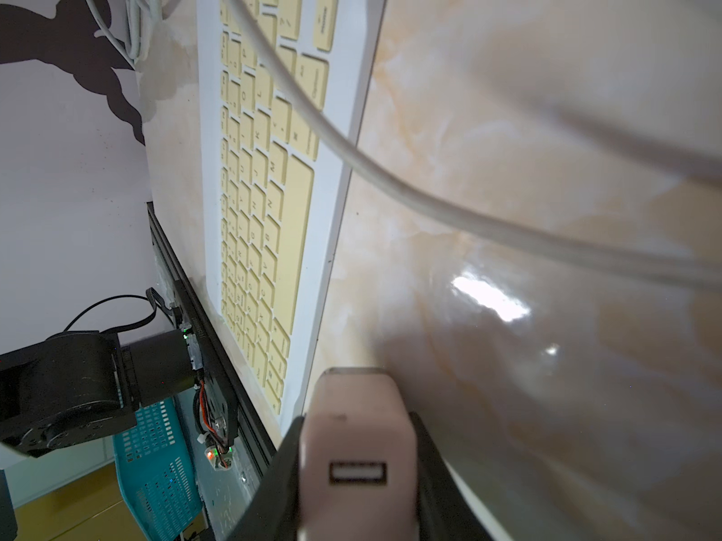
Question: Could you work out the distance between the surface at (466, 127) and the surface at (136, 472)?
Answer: I'd say 75.9 cm.

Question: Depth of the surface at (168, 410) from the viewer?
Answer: I'd estimate 67.2 cm.

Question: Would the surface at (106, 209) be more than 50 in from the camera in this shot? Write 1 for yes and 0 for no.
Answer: 0

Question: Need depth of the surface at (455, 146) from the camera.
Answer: It's 7.5 cm away.

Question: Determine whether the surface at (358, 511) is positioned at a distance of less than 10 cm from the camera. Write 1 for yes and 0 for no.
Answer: 1

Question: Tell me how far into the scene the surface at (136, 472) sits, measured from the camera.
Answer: I'd estimate 56.0 cm.

